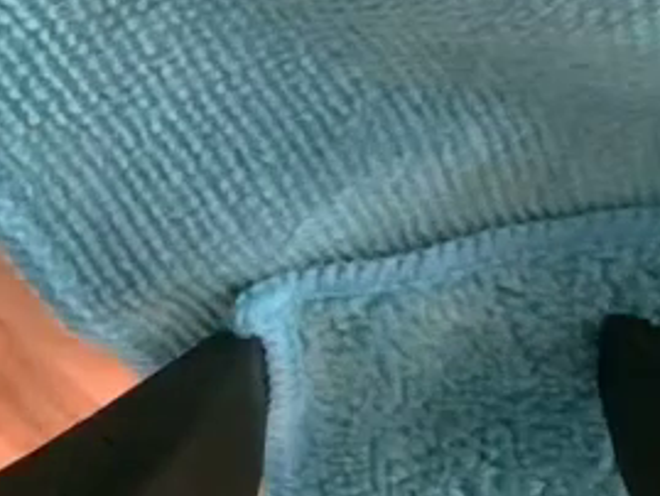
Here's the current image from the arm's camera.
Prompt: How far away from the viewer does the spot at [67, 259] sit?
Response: About 0.091 m

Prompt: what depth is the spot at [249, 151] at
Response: About 0.087 m

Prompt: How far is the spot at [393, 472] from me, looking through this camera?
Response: About 0.110 m

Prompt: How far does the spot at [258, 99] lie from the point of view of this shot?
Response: About 0.084 m

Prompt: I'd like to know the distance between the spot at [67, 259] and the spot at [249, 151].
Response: About 0.024 m

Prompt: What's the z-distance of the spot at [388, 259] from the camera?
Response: About 0.100 m

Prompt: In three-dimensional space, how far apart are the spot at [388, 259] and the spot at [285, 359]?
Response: About 0.018 m

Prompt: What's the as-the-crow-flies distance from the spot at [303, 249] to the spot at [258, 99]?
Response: About 0.021 m

